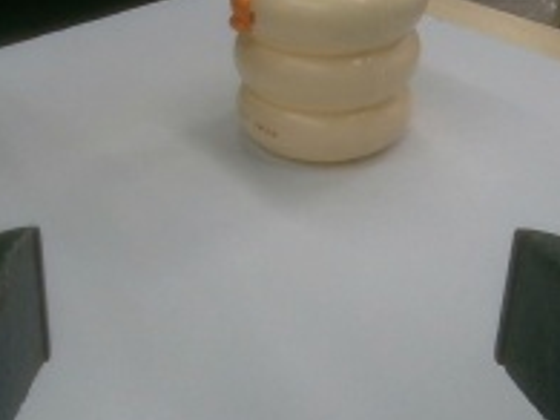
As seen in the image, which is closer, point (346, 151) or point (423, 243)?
point (423, 243)

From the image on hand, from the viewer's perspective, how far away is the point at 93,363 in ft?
0.81

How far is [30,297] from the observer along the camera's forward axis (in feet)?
0.29

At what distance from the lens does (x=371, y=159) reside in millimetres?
362

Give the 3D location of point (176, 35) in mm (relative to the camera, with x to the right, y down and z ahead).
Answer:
(-83, -139, 496)

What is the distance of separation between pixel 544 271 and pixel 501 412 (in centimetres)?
16.7

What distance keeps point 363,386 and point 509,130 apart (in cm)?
21.1

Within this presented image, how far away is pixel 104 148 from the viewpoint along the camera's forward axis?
370mm

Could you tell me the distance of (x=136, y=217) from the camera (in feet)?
1.05

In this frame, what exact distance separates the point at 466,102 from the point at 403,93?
0.08m

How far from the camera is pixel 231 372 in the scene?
0.24m

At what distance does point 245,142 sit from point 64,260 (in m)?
0.13

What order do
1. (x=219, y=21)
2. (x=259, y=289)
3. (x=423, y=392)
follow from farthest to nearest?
(x=219, y=21) → (x=259, y=289) → (x=423, y=392)

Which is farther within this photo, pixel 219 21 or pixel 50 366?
pixel 219 21

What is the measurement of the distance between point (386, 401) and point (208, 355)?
7.1 cm

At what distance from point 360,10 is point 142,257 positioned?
0.16m

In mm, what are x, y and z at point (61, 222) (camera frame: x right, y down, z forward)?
(-114, 7, 315)

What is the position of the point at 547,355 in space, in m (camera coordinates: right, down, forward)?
(0.035, 0.019, 0.087)

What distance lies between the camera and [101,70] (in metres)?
0.45

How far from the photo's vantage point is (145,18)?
0.53m

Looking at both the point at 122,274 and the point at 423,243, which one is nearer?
the point at 122,274

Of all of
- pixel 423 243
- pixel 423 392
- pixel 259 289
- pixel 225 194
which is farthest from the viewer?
pixel 225 194

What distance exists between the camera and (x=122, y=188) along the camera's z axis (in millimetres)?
340
